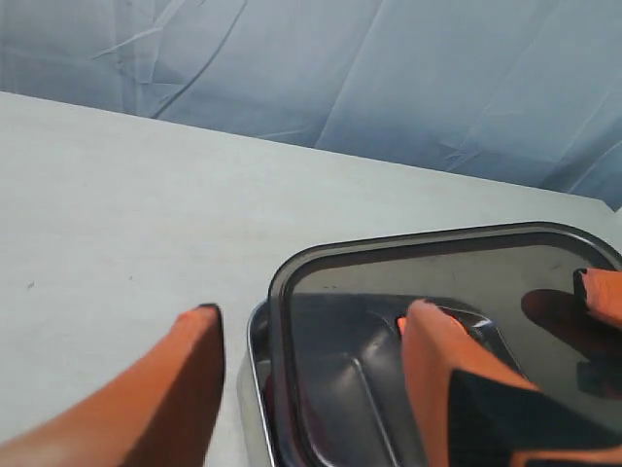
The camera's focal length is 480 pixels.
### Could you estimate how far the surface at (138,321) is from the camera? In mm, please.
344 mm

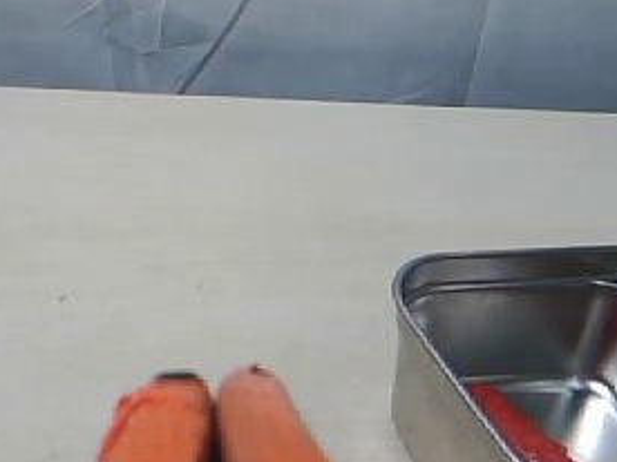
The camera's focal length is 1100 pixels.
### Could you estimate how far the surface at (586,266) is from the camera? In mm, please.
494 mm

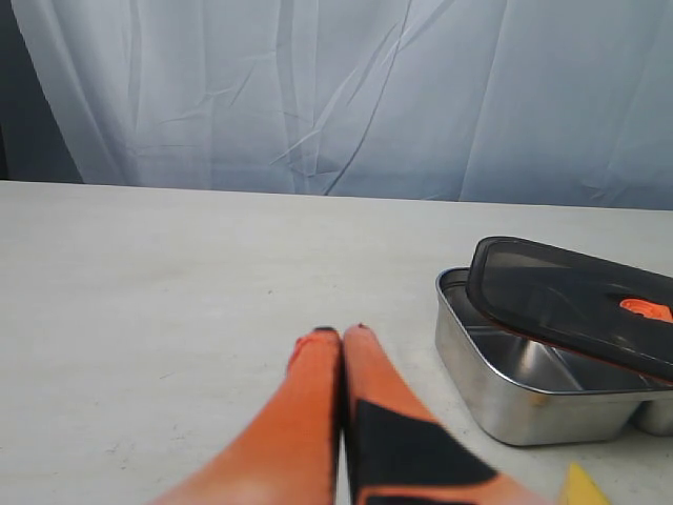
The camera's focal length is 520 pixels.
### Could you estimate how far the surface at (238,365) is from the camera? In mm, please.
400 mm

